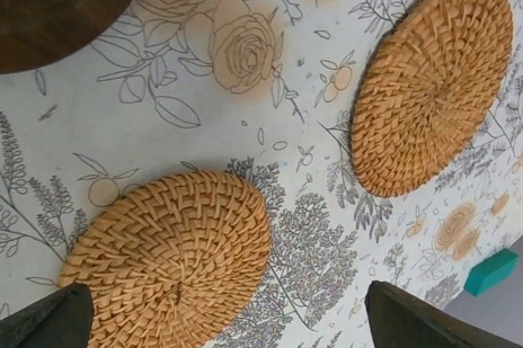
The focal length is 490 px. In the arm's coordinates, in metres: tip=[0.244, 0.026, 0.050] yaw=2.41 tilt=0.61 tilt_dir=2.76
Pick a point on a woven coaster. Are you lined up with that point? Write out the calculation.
Woven coaster: at (168, 256)
Spot straight below the gripper: (164, 219)
Offset right in the image ≈ 0.000 m
Offset up in the image ≈ -0.018 m
Image right, in the arm's axes = (cos(yaw), sin(yaw)) = (cos(2.41), sin(2.41)) = (-0.744, 0.668)
Image up, in the arm's axes = (-sin(yaw), cos(yaw)) = (-0.668, -0.744)
Move = offset right * image right + offset up * image up = 0.000 * (-0.744, 0.668) + (-0.018) * (-0.668, -0.744) = (0.012, 0.013) m
New position = tip + move = (0.244, 0.026) + (0.012, 0.013) = (0.256, 0.039) m
Distance to move = sqrt(0.012^2 + 0.013^2) = 0.018 m
Lined up (within 0.02 m)? 0.018 < 0.02, so yes
